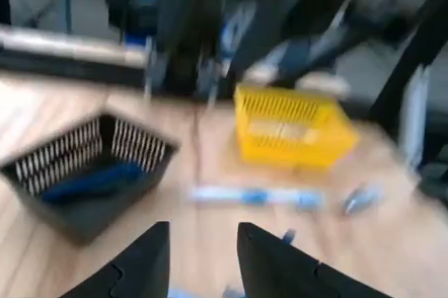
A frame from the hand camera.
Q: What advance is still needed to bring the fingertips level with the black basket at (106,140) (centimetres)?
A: 30.6cm.
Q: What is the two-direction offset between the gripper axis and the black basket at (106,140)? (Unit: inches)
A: It's 3.8in to the left and 1.4in down.
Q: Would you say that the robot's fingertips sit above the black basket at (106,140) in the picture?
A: No.
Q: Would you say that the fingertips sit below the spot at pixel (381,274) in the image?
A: No.
